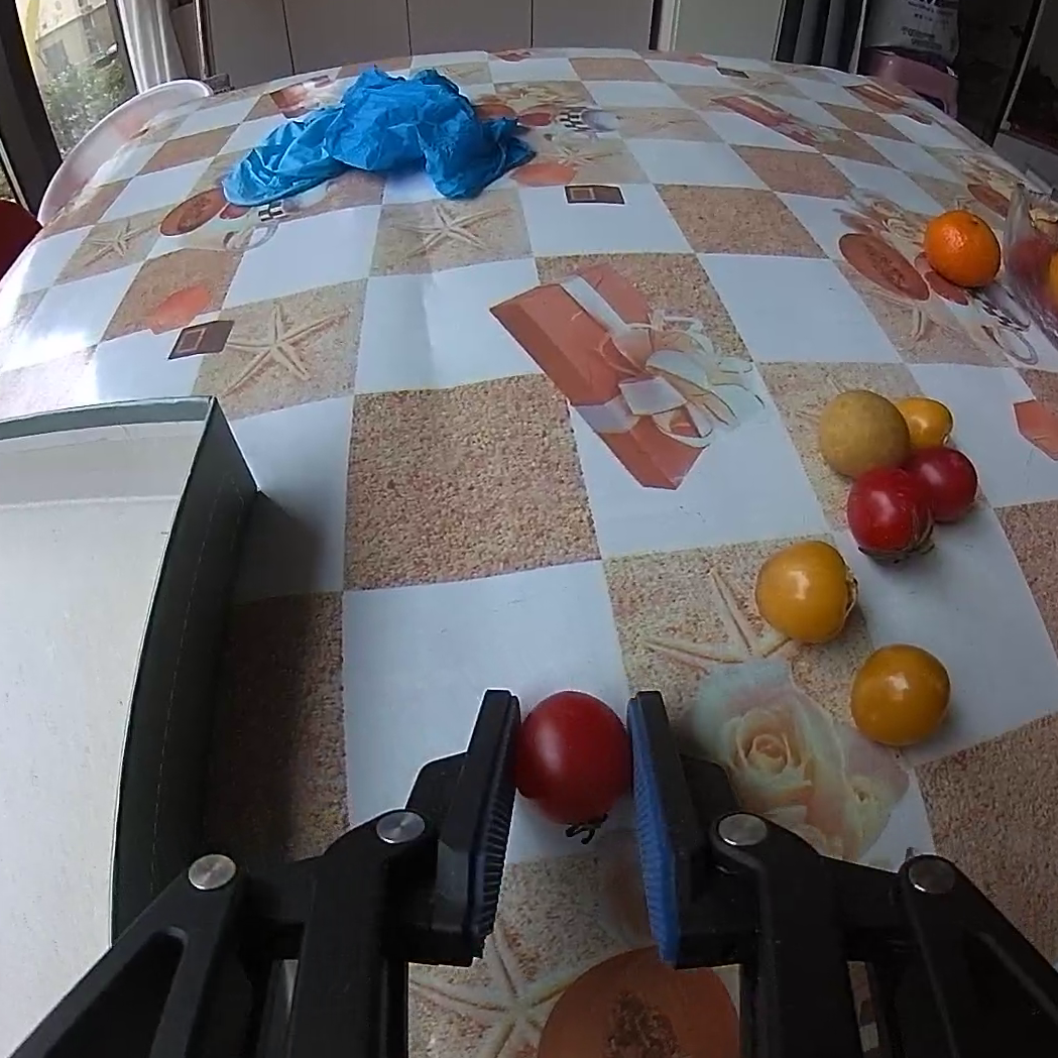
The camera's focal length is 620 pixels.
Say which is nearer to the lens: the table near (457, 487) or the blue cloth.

The table.

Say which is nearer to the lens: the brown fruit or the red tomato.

The red tomato.

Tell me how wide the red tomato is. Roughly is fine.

23 mm.

